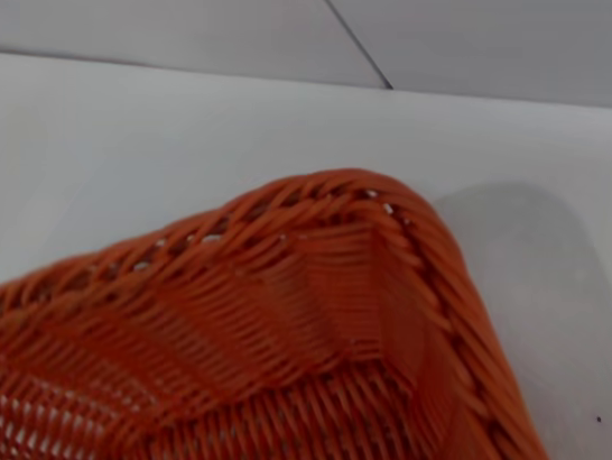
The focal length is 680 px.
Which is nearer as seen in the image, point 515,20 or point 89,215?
point 515,20

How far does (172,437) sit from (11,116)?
0.273 m

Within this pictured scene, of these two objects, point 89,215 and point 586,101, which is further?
point 89,215

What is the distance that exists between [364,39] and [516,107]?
0.221 feet

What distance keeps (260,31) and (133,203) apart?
0.390 feet

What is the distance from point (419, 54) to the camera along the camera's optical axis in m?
0.273

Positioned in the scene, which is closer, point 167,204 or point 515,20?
point 515,20

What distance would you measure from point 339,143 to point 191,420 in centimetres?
13.8

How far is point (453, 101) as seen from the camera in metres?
0.291

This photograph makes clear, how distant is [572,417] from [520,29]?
0.131m

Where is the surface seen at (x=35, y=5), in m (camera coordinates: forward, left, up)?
(0.382, 0.150, 0.125)

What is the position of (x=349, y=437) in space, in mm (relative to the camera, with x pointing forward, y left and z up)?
(250, -16, -76)

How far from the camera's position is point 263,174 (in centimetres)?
32.8

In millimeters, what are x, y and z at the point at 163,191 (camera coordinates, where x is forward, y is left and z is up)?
(358, 75, 20)

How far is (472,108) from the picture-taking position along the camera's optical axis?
0.935 feet

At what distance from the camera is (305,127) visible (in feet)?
1.072

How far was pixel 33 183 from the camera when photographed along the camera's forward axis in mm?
416

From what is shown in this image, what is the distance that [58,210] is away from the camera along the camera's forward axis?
39.4 centimetres

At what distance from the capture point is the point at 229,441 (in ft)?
0.890

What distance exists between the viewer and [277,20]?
0.956 ft

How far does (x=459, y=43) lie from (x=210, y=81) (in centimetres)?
16.3
